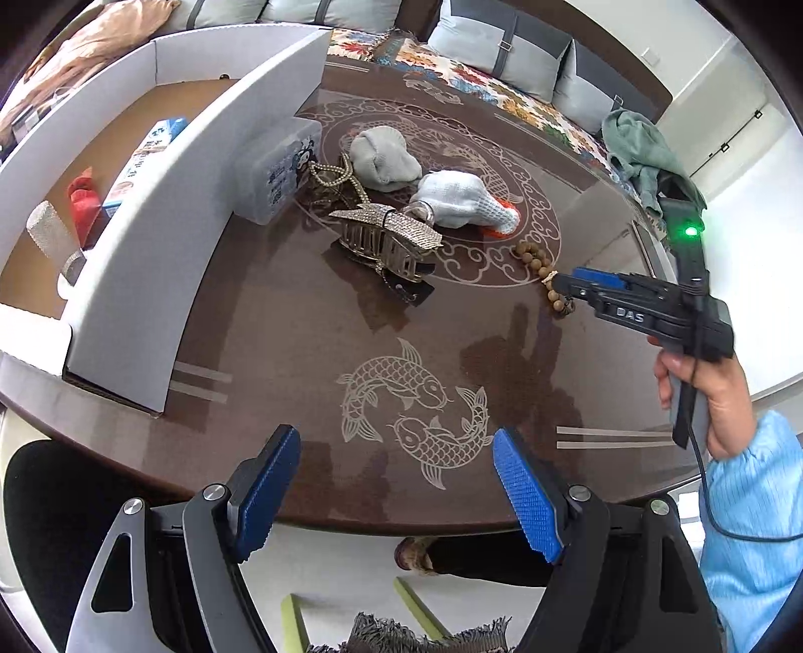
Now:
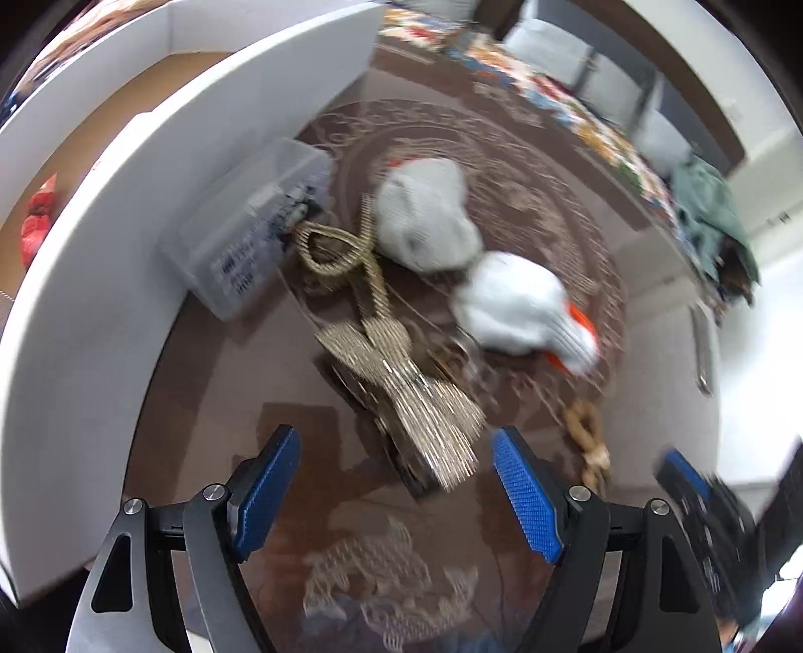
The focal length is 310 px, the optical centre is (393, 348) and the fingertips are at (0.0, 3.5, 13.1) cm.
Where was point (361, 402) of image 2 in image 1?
[363, 257]
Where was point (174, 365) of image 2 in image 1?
[223, 259]
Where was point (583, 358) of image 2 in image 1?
[512, 222]
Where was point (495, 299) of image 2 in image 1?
[436, 189]
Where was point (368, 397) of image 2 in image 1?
[367, 248]
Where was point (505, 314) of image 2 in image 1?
[445, 196]
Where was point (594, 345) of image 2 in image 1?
[519, 217]
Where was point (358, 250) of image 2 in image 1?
[345, 175]
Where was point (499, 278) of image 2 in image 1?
[437, 178]
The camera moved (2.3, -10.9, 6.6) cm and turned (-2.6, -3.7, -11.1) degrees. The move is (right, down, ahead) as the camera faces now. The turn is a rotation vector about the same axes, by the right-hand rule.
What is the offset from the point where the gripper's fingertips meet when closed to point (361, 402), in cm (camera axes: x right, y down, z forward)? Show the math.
Same point in image 1: (363, 257)
Lens distortion: small
Corrected for the turn = (363, 257) rotated by (2.6, 3.7, 11.1) degrees = (402, 240)
Disparity in y = 240 − 402 = -162 px
Pixels from centre = 240 − 348 = -108 px
Depth = (focal length × move down − pixels from centre × move ahead) ÷ disparity = (310 × (-10.9) − (-108) × 6.6) ÷ (-162) = (-3379 − (-712.8)) ÷ (-162) = -2666.2 ÷ (-162) = 16.5 cm
Right of the camera = (x − centre x) × depth ÷ focal length = (361 − 393) × 16.5 ÷ 310 = -1.7 cm
Down from the camera = (y − centre y) × depth ÷ focal length = (402 − 348) × 16.5 ÷ 310 = 2.9 cm
From the fingertips = (right, down, depth) − fingertips = (-1.7, 2.9, 16.5) − (0.0, 3.5, 13.1) = (-1.7, -0.6, 3.4) cm
Would the fingertips close on that exact spot? no
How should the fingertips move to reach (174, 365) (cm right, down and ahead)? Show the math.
Same point in image 1: (223, 259)
Lens distortion: too large to triangulate
Depth ≈ 14.1 cm
Right of the camera ≈ -12.1 cm
Down from the camera ≈ 0.9 cm
From the fingertips = (right, down, depth) − fingertips = (-12.1, 0.9, 14.1) − (0.0, 3.5, 13.1) = (-12.1, -2.6, 1.0) cm
Would the fingertips close on that exact spot? no
